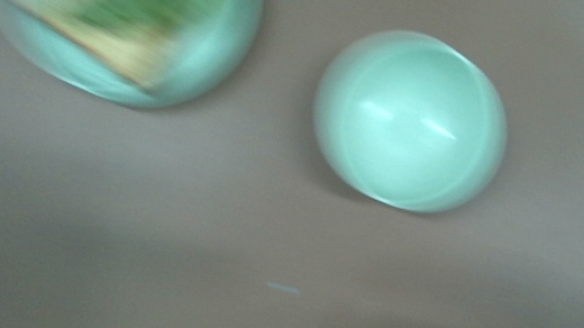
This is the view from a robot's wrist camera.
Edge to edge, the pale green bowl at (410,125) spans 0.17m.
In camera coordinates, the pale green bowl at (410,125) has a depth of 0.39m.
